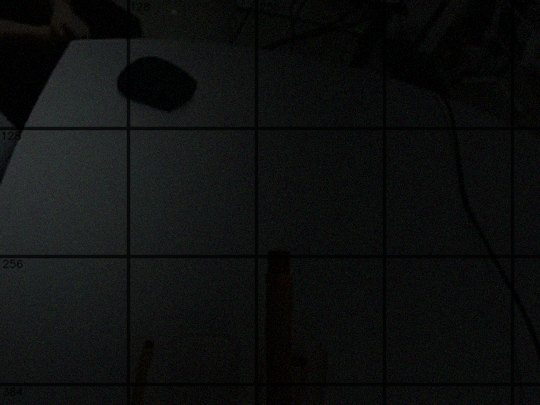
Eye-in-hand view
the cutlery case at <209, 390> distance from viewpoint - 26 centimeters.
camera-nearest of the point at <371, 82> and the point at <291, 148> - The point at <291, 148>.
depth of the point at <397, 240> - 38 centimeters.
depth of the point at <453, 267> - 38 centimeters.
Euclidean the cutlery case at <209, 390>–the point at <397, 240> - 25 centimeters.
